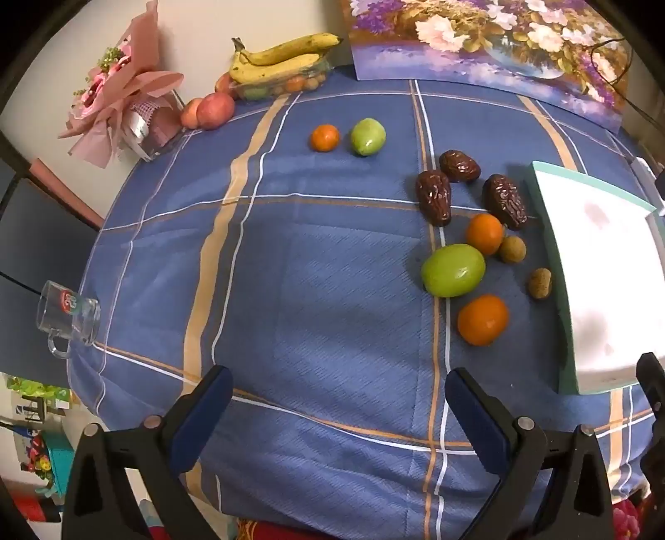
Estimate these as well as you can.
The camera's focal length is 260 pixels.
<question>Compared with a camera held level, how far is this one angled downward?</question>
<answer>63 degrees</answer>
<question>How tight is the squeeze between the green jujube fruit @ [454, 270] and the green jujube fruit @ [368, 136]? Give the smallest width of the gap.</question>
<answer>138 mm</answer>
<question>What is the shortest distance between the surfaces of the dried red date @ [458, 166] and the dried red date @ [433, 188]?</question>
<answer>13 mm</answer>
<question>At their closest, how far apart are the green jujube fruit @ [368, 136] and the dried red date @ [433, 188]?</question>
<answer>63 mm</answer>
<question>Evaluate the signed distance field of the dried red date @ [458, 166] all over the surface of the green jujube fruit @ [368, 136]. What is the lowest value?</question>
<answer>64 mm</answer>
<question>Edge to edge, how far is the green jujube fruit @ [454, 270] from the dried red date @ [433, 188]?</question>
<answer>36 mm</answer>
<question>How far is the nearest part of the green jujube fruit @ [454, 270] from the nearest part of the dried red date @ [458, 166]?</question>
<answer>84 mm</answer>
